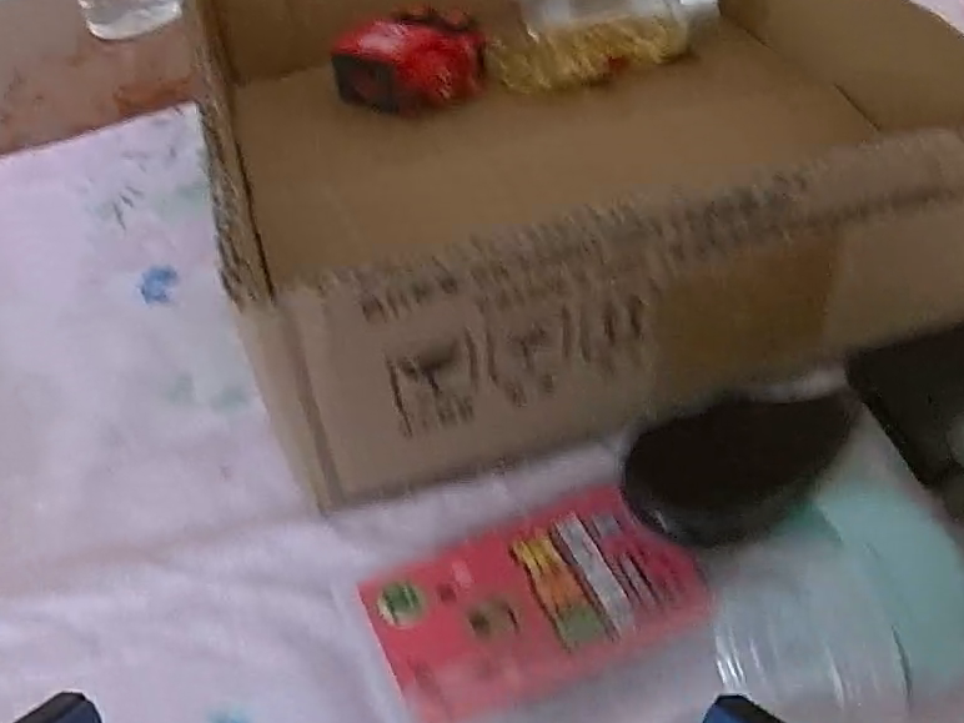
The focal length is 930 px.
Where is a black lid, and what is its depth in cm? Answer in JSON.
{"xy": [738, 470], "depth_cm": 21.8}
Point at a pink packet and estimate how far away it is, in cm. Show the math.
Location: (532, 601)
Edges: (388, 665), (670, 544)
Size in pixels = √((670 - 388)² + (665 - 544)²) = 307 px
True size ≈ 7.4 cm
Distance from the camera = focal length × true size / size in pixels = 930 × 7.4 / 307 = 22.4 cm
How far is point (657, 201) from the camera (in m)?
0.195
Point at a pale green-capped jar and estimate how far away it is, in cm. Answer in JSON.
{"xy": [863, 619], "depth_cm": 18.9}
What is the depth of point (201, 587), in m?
0.239
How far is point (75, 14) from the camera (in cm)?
52.2
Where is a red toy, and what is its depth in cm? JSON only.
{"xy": [410, 51], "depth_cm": 33.0}
